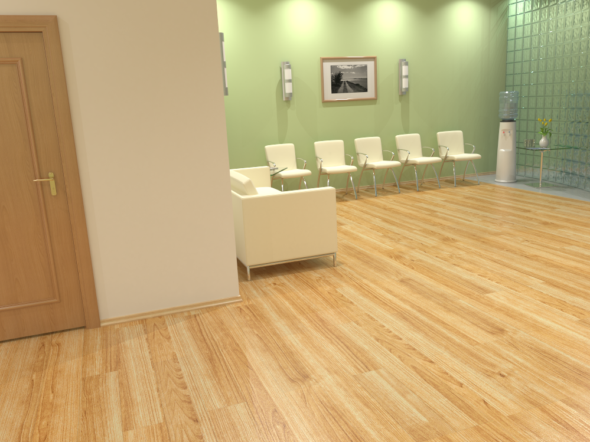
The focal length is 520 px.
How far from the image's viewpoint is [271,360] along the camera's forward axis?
3162mm

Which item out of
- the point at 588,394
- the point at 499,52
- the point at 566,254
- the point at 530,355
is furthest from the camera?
the point at 499,52

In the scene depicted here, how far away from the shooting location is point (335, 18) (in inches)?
323

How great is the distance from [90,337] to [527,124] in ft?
26.8

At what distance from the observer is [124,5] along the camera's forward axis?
345 cm

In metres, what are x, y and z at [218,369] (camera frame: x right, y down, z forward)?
(-0.45, 0.87, 3.08)

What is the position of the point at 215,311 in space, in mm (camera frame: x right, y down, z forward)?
(-602, 683, 3963)

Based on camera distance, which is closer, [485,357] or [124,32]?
[485,357]

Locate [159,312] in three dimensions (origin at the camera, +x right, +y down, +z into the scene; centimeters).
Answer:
(-101, 68, 392)

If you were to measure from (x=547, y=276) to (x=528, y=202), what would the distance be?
10.4 ft

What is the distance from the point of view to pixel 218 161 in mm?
3863

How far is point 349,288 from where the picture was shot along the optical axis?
4.28m

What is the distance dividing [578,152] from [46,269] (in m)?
7.56

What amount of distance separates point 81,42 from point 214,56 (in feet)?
2.84

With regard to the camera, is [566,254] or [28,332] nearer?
[28,332]

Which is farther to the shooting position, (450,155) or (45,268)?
(450,155)

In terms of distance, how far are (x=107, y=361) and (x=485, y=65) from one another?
8.44m

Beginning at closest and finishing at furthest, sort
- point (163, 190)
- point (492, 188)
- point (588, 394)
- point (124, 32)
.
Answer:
point (588, 394)
point (124, 32)
point (163, 190)
point (492, 188)

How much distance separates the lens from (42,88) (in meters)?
3.38

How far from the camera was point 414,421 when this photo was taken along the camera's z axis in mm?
2495

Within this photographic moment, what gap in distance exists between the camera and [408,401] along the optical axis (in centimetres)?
266

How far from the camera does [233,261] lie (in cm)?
405

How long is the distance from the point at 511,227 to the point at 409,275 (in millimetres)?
2073
